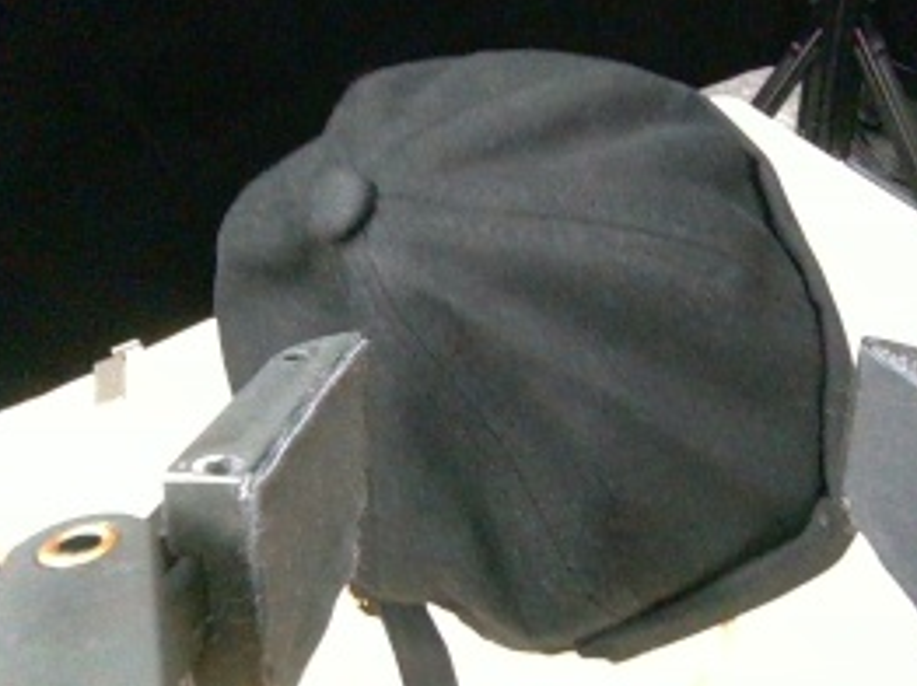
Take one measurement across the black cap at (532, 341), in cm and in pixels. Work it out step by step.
Physical span ≈ 16.2 cm
Edge pixels: (402, 68), (675, 640)
Span in the image = √((675 - 402)² + (640 - 68)²) = 634 px
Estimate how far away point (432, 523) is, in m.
0.174
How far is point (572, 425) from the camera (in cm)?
16.1
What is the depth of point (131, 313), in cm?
113.7
